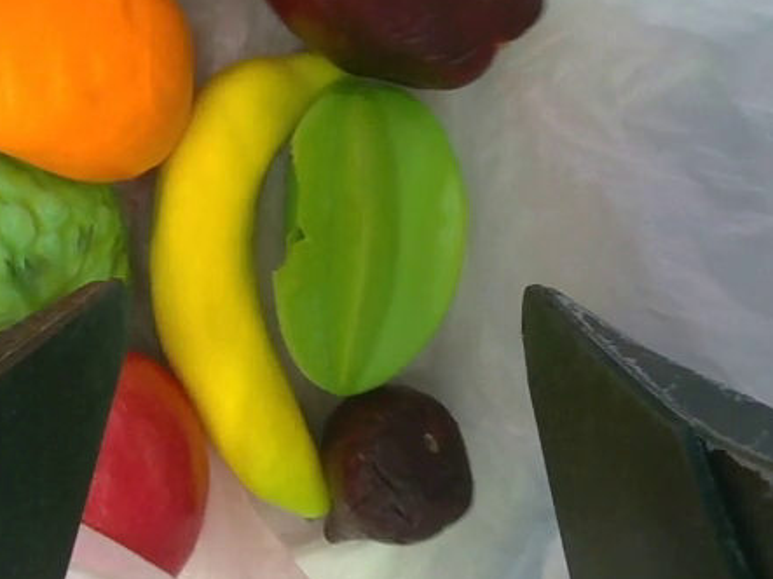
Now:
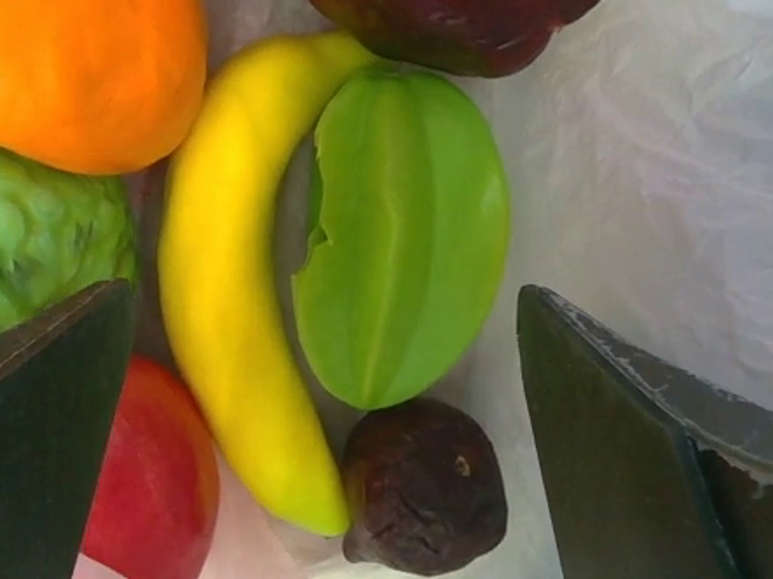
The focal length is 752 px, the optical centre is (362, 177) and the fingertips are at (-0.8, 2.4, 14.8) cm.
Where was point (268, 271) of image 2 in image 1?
[250, 269]
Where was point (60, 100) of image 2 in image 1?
[66, 112]
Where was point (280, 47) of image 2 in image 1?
[257, 67]
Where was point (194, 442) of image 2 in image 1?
[185, 427]
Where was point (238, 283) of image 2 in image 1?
[223, 279]
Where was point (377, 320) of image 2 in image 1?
[351, 311]
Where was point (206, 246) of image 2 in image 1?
[194, 246]
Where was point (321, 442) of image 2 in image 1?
[302, 426]
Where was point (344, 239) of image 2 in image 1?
[320, 237]
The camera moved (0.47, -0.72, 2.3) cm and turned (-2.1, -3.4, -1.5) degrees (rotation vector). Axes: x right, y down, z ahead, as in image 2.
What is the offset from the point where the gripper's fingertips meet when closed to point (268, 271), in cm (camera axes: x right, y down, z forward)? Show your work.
Match in image 1: (250, 269)
Lens distortion: small
Without the rotation = (250, 269) rotated by (2.1, 3.4, 1.5) degrees = (294, 238)
Parallax in y = 238 - 271 = -33 px
Pixels from centre = 238 - 177 = 61 px
Depth = (focal length * move down - pixels from centre * move ahead) / parallax = (752 * (-0.72) - 61 * 2.3) / (-33) = (-541.44 - 140.3) / (-33) = -681.74 / (-33) = 20.7 cm
Right of the camera = (x - centre x) * depth / focal length = (268 - 362) * 20.7 / 752 = -2.6 cm
Down from the camera = (y - centre y) * depth / focal length = (271 - 177) * 20.7 / 752 = 2.6 cm
From the fingertips = (right, down, depth) - fingertips = (-2.6, 2.6, 20.7) - (-0.8, 2.4, 14.8) = (-1.8, 0.2, 5.9) cm
Would the fingertips close on that exact spot? no
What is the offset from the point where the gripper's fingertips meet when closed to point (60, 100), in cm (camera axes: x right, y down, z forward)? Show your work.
Match in image 1: (66, 112)
Lens distortion: small
Without the rotation = (66, 112) rotated by (2.1, 3.4, 1.5) degrees = (117, 79)
Parallax in x = 117 - 60 = 57 px
Pixels from centre = 117 - 362 = -245 px
Depth = (focal length * move right - pixels from centre * move ahead) / parallax = (752 * 0.47 - (-245) * 2.3) / 57 = (353.44 - (-563.5)) / 57 = 916.94 / 57 = 16.1 cm
Right of the camera = (x - centre x) * depth / focal length = (60 - 362) * 16.1 / 752 = -6.5 cm
Down from the camera = (y - centre y) * depth / focal length = (100 - 177) * 16.1 / 752 = -1.6 cm
From the fingertips = (right, down, depth) - fingertips = (-6.5, -1.6, 16.1) - (-0.8, 2.4, 14.8) = (-5.7, -4.0, 1.3) cm
Would the fingertips close on that exact spot? no
